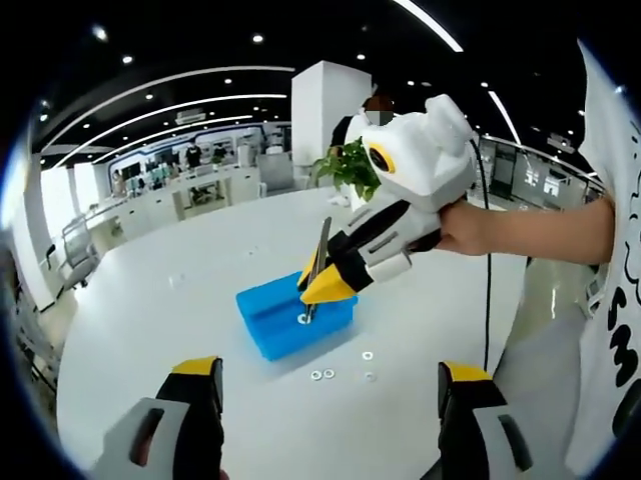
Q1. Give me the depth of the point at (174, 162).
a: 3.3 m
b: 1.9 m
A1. a

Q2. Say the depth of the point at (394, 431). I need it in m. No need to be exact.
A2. 0.2 m.

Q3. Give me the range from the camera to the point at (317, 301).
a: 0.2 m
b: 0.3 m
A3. a

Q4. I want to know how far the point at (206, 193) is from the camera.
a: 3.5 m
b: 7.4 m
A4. a

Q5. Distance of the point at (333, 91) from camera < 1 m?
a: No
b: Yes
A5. a

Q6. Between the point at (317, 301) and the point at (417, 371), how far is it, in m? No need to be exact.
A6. 0.2 m.

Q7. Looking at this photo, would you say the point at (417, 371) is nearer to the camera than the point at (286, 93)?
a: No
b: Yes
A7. b

